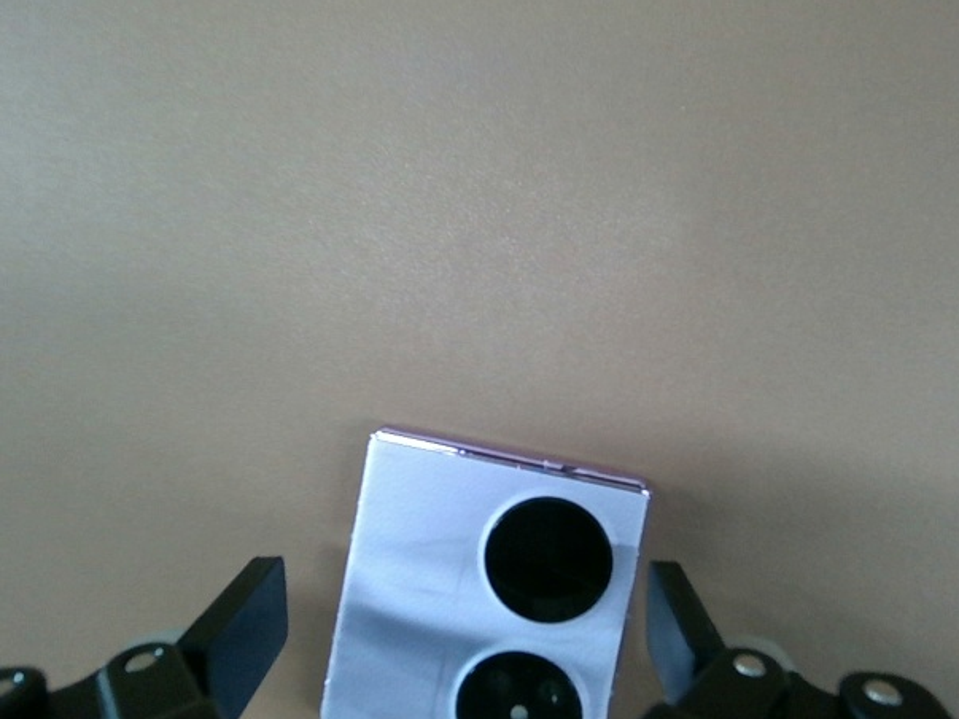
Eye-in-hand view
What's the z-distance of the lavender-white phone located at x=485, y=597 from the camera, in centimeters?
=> 15.9 centimetres
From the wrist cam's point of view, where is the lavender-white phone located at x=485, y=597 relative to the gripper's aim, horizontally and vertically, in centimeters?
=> 0.4 centimetres to the right and 0.3 centimetres down
